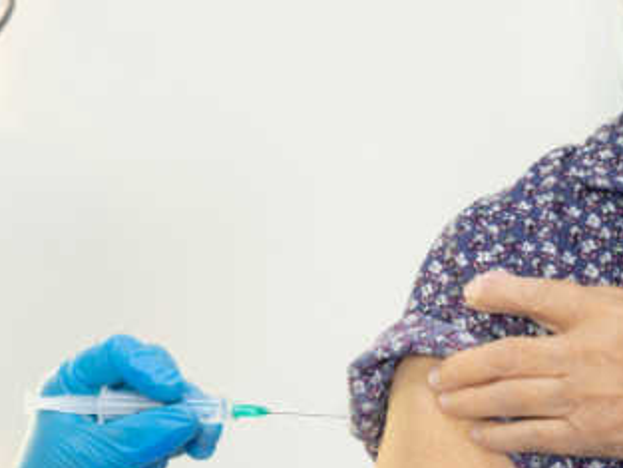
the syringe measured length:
145 mm.
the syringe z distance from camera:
525 mm.
